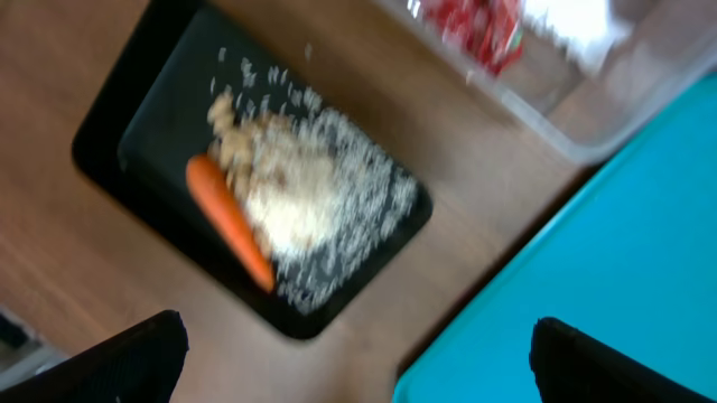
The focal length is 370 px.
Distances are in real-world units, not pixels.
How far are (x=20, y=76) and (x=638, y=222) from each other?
56.8 cm

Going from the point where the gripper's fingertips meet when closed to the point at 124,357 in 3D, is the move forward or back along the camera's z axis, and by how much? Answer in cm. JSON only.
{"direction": "back", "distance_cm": 2.4}

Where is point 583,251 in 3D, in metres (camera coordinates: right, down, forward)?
(0.190, 0.042, 0.309)

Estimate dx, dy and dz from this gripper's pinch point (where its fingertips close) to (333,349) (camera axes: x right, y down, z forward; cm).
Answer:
(-2.6, 11.5, 27.1)

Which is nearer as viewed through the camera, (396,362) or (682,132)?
(682,132)

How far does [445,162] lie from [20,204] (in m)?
0.431

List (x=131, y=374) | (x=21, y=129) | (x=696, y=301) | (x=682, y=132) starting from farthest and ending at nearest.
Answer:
1. (x=21, y=129)
2. (x=696, y=301)
3. (x=682, y=132)
4. (x=131, y=374)

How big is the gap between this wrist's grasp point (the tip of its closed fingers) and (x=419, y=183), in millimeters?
230

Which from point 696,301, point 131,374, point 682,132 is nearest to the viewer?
point 131,374

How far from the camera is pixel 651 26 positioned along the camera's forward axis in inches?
10.52

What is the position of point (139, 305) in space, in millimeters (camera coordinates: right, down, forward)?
(-235, 109, 385)

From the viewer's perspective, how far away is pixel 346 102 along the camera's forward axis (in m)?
0.308

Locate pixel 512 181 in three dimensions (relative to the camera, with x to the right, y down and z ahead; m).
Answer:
(0.128, -0.017, 0.306)

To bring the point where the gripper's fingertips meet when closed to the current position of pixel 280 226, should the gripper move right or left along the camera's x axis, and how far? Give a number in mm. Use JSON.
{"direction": "left", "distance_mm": 71}

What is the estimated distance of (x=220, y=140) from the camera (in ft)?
1.060

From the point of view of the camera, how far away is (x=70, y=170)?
0.357 meters

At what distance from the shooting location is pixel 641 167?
11.30 inches

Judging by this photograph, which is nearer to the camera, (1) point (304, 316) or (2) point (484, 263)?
(2) point (484, 263)

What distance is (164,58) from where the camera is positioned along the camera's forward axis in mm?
311

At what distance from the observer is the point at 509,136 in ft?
0.978

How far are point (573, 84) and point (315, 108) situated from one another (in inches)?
8.12

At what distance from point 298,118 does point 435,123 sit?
116mm

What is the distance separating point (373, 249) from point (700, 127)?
27.3cm

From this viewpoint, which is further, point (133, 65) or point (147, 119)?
point (147, 119)

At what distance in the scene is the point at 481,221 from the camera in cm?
31.7

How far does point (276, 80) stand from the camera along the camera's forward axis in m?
0.308

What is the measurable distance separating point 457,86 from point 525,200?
11.2cm
